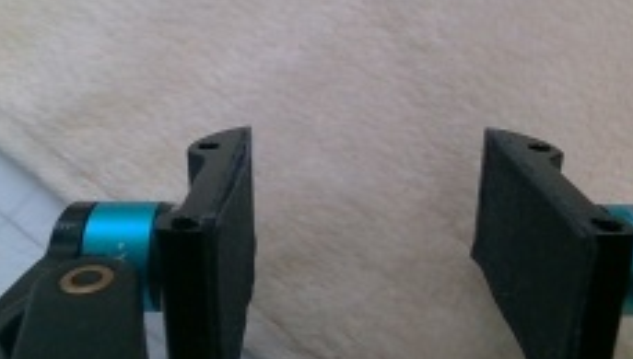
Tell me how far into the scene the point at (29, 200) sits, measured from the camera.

5.0 in

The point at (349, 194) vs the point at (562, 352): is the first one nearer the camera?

nope

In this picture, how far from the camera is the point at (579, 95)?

5.2 in

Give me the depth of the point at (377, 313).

4.5 in

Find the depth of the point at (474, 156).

5.0 in

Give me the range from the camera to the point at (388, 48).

5.6 in

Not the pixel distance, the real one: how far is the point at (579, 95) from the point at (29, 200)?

4.8 in

